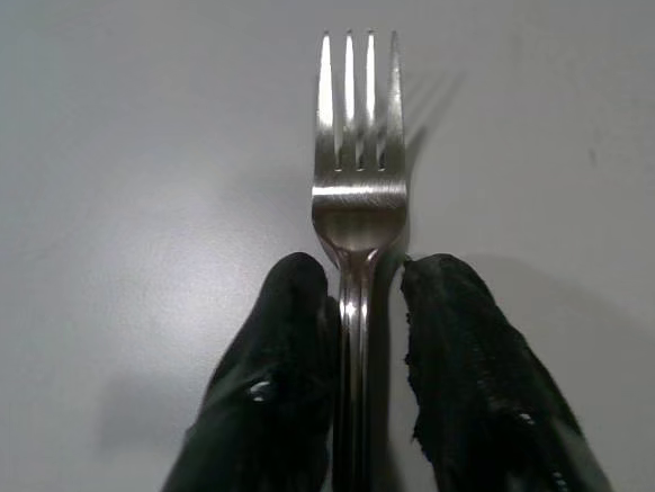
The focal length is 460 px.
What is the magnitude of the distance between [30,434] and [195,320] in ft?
0.142

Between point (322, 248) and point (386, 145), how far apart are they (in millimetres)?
32

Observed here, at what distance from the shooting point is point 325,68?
0.443ft

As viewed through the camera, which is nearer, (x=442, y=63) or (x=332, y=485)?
(x=332, y=485)

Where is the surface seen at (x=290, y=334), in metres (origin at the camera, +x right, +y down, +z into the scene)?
(-0.006, 0.013, 0.069)

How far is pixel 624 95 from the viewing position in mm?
133

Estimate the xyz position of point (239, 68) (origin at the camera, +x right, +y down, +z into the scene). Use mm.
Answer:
(-29, -58, 147)

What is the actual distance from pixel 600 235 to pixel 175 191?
4.48 inches

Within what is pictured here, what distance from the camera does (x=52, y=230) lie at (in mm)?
129

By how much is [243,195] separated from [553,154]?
87 mm

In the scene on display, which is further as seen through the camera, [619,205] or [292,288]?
[619,205]

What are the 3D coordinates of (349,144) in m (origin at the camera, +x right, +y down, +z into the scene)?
(0.006, -0.026, 0.117)

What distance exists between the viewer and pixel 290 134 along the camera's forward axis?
0.132 m

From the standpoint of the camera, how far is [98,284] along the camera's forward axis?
0.394ft

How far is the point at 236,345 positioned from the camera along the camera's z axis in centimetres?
7.1

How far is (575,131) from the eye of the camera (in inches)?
5.07

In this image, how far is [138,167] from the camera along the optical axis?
135mm

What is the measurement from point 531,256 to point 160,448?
0.098m

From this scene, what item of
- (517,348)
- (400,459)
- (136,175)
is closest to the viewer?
(517,348)

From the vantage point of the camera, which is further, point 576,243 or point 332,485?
point 576,243

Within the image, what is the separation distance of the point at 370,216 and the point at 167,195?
0.194ft

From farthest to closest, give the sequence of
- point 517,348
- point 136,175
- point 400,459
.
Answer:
point 136,175, point 400,459, point 517,348

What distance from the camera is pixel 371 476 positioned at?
0.296 ft
